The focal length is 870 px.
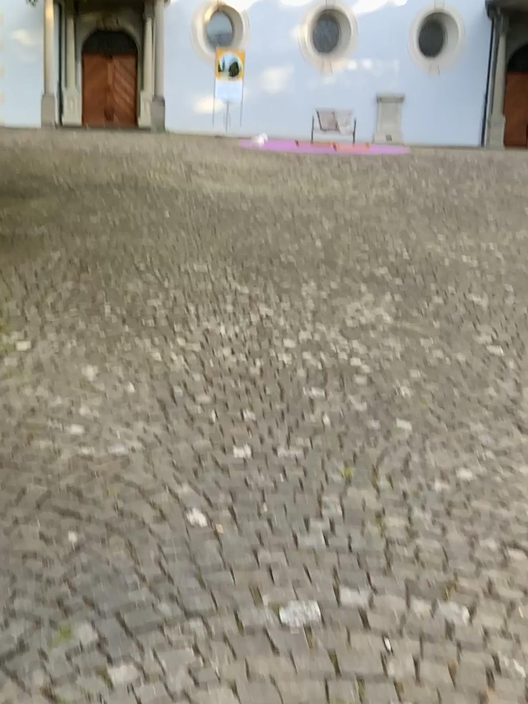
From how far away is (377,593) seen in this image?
2.42 m

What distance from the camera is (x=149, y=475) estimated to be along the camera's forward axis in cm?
311

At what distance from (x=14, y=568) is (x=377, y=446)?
1.56 metres

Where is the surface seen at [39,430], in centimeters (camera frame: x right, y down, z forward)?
(-90, 31, 346)

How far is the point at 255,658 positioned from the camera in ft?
6.91

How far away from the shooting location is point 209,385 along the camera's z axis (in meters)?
4.12

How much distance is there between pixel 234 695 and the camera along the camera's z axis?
1.97 meters

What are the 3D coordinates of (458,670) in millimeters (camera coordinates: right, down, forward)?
(450, 737, 2114)

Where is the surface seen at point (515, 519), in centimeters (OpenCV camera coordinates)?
(81, 54, 290)

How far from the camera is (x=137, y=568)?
8.12 ft

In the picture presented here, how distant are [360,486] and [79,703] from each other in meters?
1.43

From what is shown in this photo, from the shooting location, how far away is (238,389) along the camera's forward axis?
4081 millimetres

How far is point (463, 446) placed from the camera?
3507mm

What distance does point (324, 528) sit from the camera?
279cm
